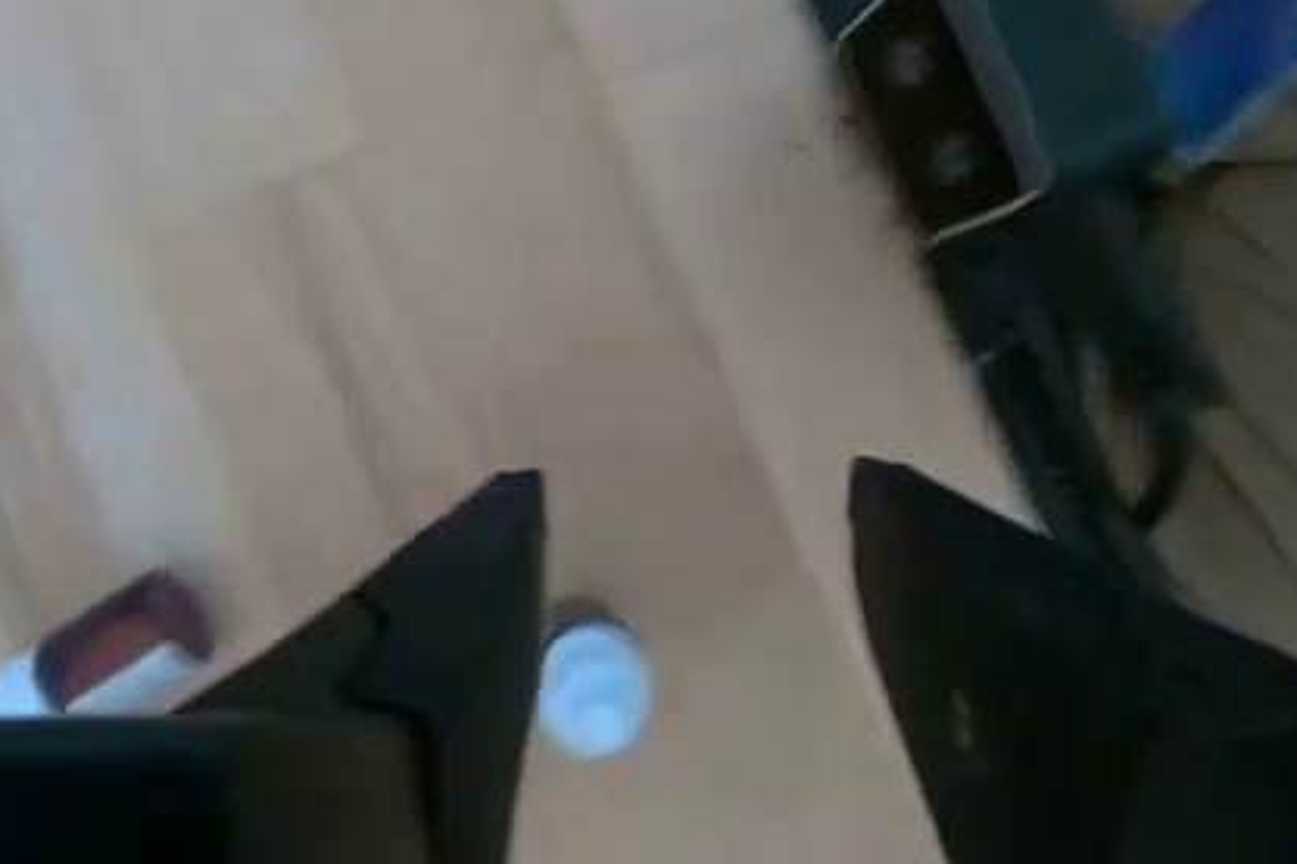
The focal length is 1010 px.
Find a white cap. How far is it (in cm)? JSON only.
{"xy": [593, 665], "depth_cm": 14.9}
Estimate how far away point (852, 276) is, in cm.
19.4
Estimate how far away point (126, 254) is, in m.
0.19
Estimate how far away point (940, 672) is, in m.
0.09
